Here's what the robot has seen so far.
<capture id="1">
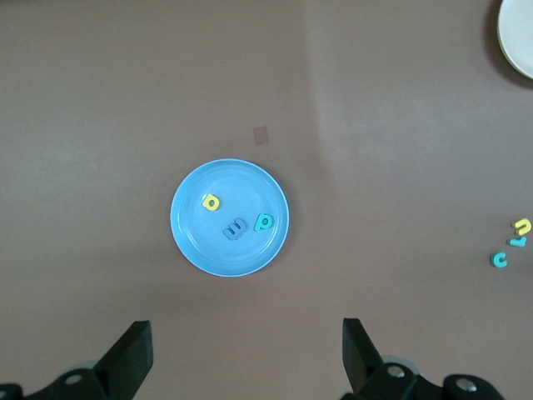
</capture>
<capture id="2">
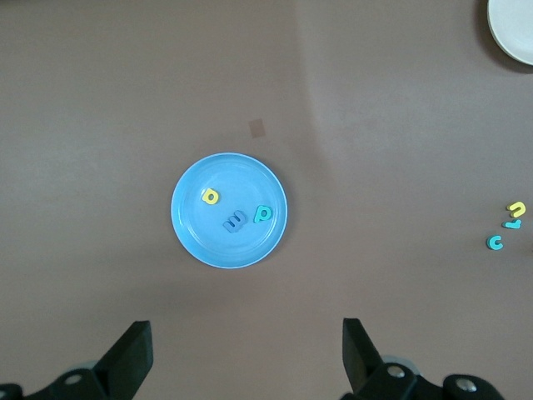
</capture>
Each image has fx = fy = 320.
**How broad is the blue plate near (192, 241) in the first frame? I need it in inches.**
7.8 in

